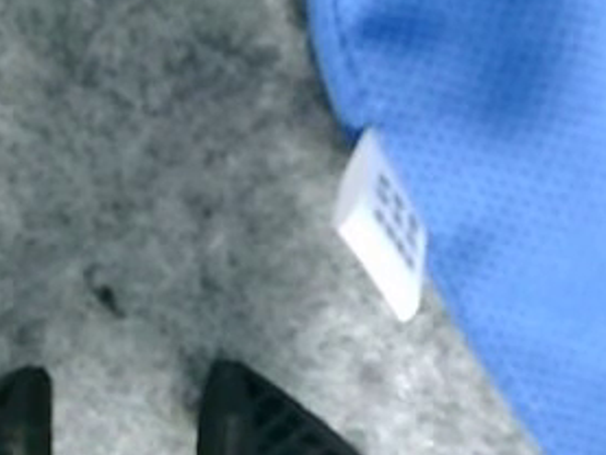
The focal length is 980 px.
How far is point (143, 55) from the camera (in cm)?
11.9
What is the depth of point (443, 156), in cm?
11.7
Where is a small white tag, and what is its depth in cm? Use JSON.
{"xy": [383, 222], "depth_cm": 11.3}
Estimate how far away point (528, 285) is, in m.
0.119
